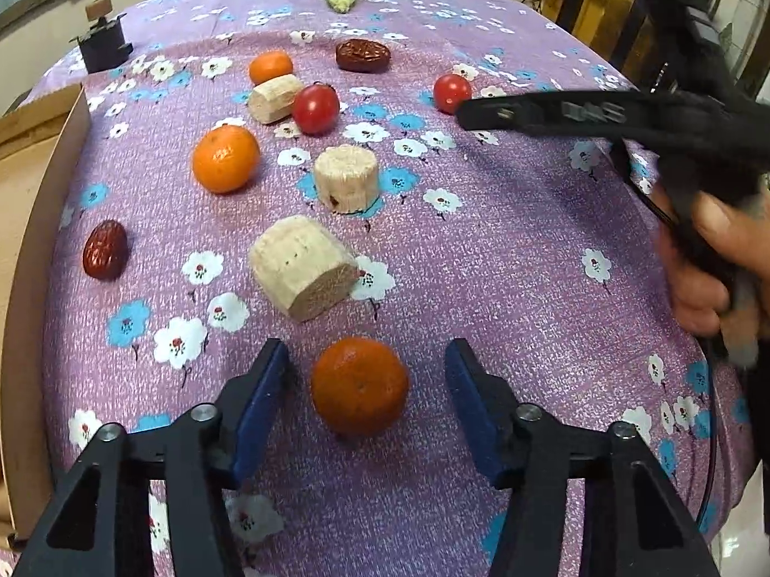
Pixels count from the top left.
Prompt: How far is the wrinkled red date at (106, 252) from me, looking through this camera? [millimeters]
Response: 124 millimeters or so.

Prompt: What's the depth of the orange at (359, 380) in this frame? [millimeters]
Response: That's 97 millimeters.

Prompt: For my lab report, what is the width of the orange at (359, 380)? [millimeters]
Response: Probably around 30 millimeters.

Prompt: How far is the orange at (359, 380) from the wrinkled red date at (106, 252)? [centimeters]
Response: Roughly 12.6 centimeters in a straight line.

